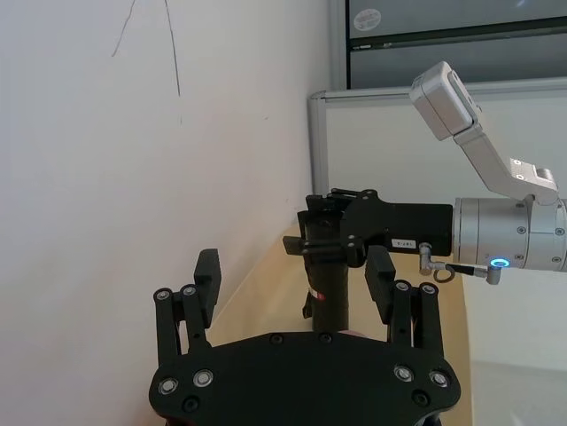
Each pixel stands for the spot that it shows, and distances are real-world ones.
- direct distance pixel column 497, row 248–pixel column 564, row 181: 18.5 inches
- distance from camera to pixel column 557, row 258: 10.1 inches
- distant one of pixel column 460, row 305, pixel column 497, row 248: Pixel column 460, row 305
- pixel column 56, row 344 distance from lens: 9.1 inches
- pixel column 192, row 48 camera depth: 12.5 inches
